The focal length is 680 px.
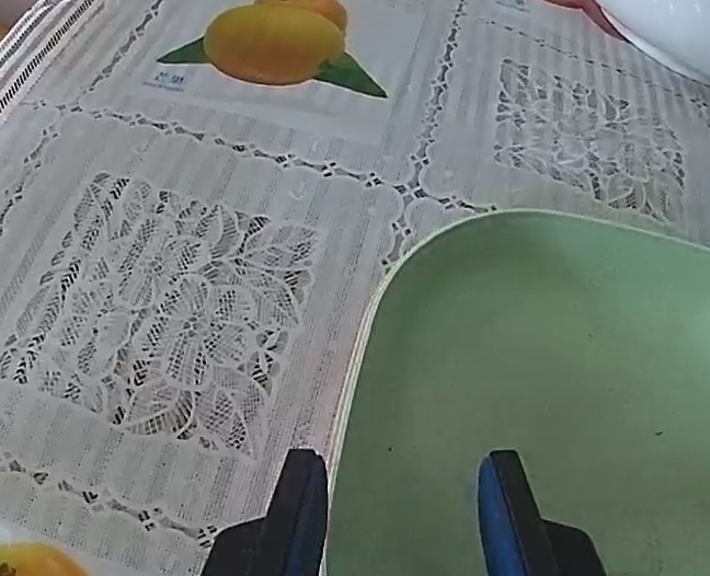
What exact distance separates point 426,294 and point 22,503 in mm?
116

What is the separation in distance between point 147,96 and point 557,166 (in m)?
0.15

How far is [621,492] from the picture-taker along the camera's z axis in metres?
0.17

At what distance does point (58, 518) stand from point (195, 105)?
14.8 cm

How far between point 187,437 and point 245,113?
0.392 feet

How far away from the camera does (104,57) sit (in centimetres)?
24.2

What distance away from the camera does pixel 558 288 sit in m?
0.18

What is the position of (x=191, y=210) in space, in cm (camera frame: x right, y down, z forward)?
(-5.1, -2.4, 20.5)

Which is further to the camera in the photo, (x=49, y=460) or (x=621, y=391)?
(x=621, y=391)

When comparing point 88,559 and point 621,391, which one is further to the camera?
point 621,391

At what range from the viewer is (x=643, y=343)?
18.3 centimetres

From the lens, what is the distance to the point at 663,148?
25.7cm

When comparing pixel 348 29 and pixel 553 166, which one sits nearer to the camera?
pixel 553 166

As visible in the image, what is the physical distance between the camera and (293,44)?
0.845 ft

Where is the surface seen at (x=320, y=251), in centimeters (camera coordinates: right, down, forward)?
(-1.0, -1.1, 20.3)

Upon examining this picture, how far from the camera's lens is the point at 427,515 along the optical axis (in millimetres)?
148

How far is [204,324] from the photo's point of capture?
18.3 cm

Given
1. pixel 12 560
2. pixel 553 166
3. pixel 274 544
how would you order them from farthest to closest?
1. pixel 553 166
2. pixel 12 560
3. pixel 274 544

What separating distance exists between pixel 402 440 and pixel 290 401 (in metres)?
0.04

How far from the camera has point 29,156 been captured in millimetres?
209

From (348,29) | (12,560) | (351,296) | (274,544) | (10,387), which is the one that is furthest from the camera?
(348,29)

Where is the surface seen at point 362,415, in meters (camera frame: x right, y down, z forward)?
(0.001, 0.028, 0.148)

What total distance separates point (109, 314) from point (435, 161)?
0.12m
